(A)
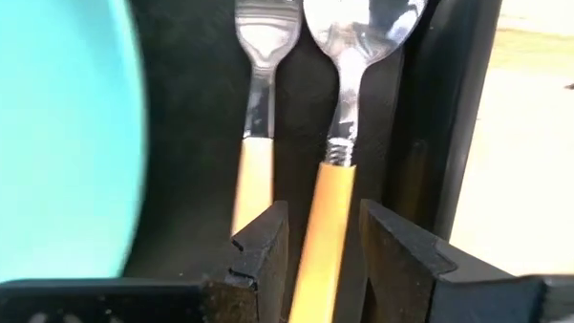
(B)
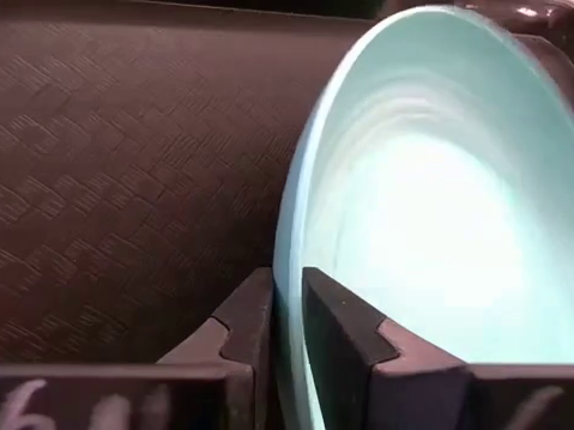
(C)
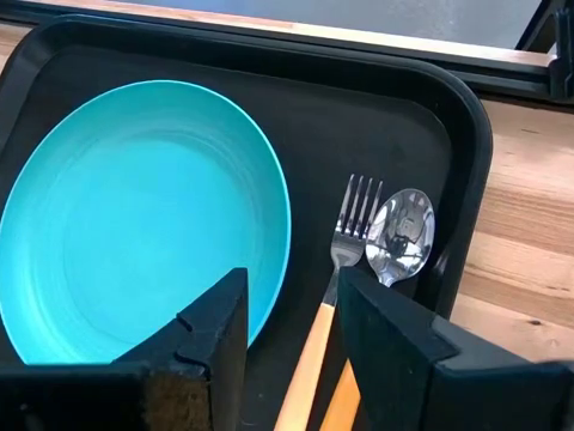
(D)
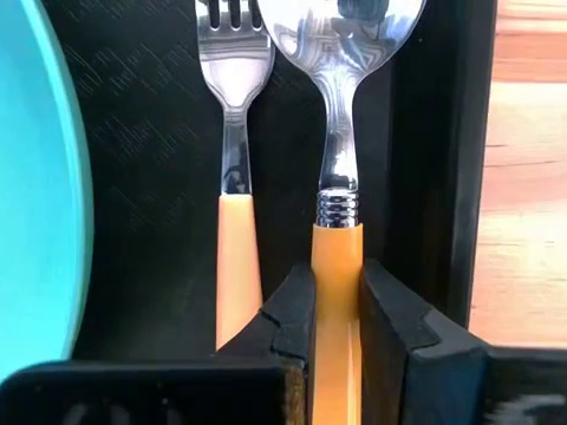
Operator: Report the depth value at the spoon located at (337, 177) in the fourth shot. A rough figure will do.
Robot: About 102 millimeters
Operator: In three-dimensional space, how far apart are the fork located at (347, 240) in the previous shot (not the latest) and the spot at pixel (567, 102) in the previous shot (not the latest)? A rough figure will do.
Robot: About 172 millimeters
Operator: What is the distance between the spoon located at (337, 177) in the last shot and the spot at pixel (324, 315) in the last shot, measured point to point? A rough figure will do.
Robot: About 36 millimeters
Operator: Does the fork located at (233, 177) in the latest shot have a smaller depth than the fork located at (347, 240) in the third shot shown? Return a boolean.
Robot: True
